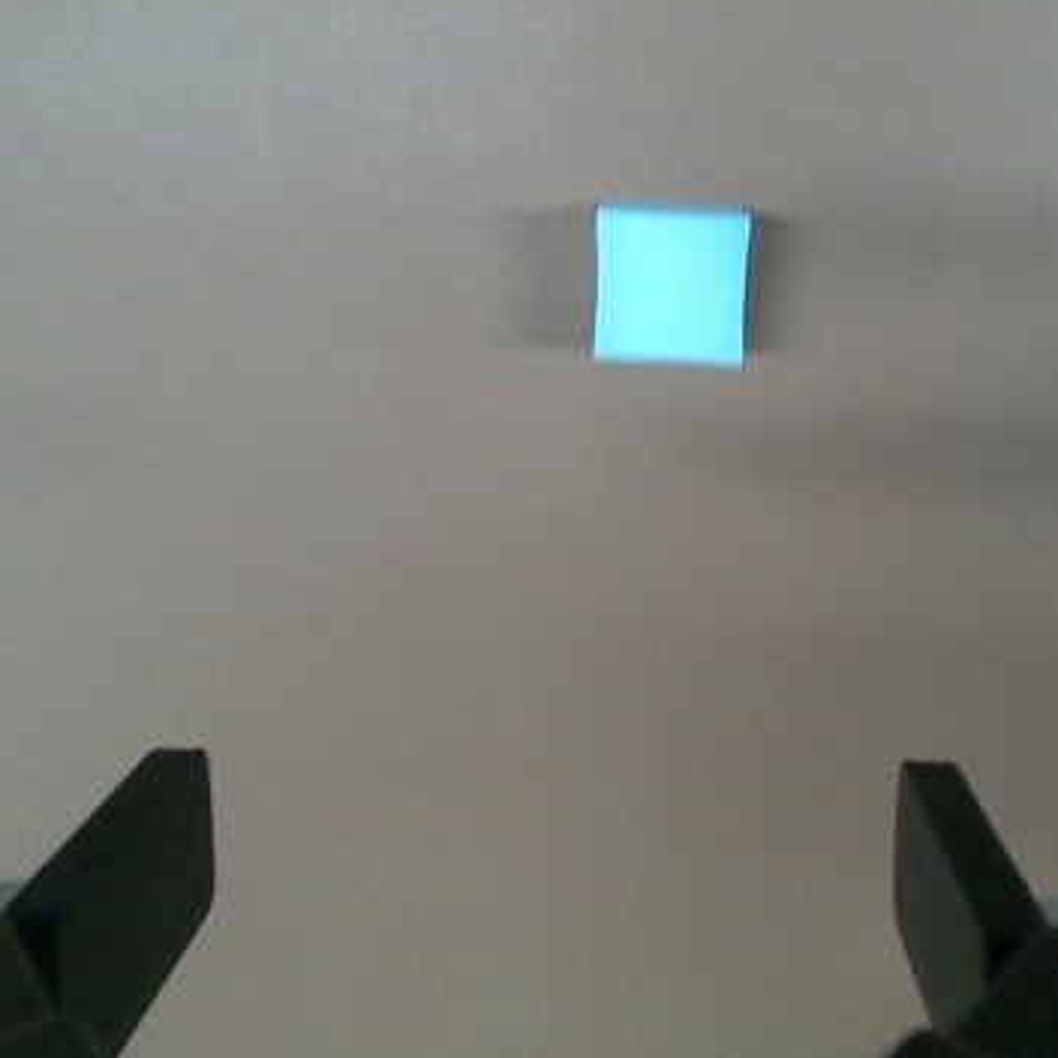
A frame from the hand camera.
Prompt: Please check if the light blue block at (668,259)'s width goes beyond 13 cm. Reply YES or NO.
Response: NO

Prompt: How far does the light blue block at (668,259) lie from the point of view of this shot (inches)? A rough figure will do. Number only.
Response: 18

